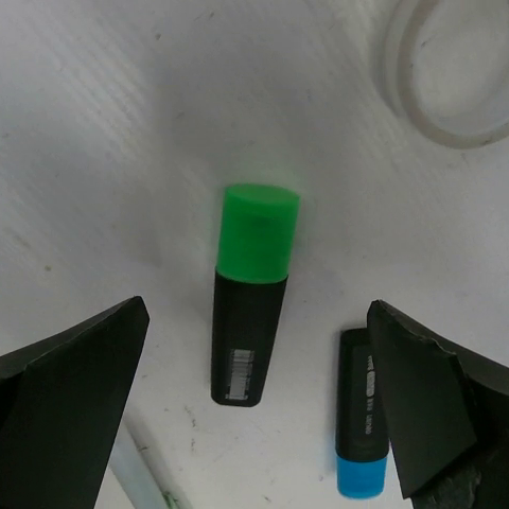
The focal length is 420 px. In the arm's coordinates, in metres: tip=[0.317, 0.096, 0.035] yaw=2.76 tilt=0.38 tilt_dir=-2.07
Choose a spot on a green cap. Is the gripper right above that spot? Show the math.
Green cap: pixel (258, 233)
Where the gripper would land: (256, 297)
Gap right in the image: about 0.001 m
Gap up in the image: about 0.026 m
Image right, in the arm's axes = (cos(yaw), sin(yaw)) = (cos(2.76), sin(2.76)) = (-0.928, 0.372)
Image up, in the arm's axes = (-sin(yaw), cos(yaw)) = (-0.372, -0.928)
Move = gap right * image right + gap up * image up = 0.001 * (-0.928, 0.372) + 0.026 * (-0.372, -0.928) = (-0.011, -0.024) m
Goal = tip + move = (0.317, 0.096) + (-0.011, -0.024) = (0.306, 0.072) m
Distance to move = sqrt((-0.011)^2 + (-0.024)^2) = 0.026 m
Lined up (within 0.02 m)? 0.026 >= 0.02, so no
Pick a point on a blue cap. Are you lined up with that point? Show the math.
Blue cap: pixel (362, 477)
Where the gripper would land: (256, 297)
Gap right in the image: about 0.054 m
Gap up in the image: about -0.115 m
Image right, in the arm's axes = (cos(yaw), sin(yaw)) = (cos(2.76), sin(2.76)) = (-0.928, 0.372)
Image up, in the arm's axes = (-sin(yaw), cos(yaw)) = (-0.372, -0.928)
Move = gap right * image right + gap up * image up = 0.054 * (-0.928, 0.372) + (-0.115) * (-0.372, -0.928) = (-0.007, 0.127) m
Goal = tip + move = (0.317, 0.096) + (-0.007, 0.127) = (0.310, 0.223) m
Distance to move = sqrt((-0.007)^2 + 0.127^2) = 0.127 m
Lined up (within 0.02 m)? 0.127 >= 0.02, so no
